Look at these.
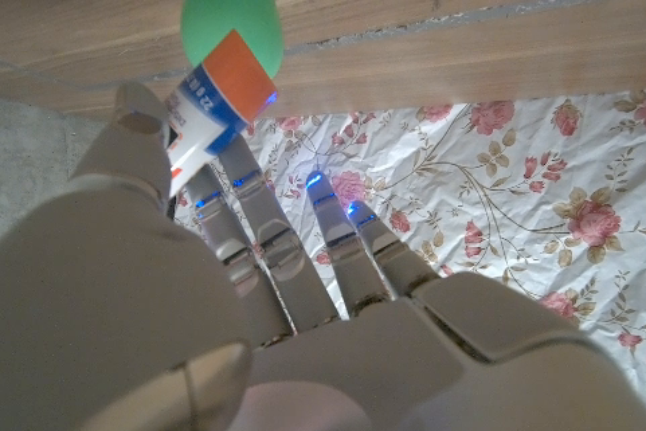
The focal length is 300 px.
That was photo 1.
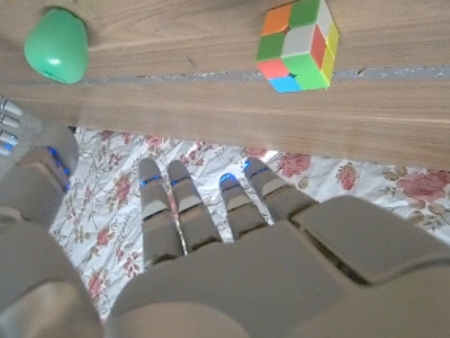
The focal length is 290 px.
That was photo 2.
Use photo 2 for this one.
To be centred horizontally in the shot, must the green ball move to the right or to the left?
right
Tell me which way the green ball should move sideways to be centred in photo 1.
right
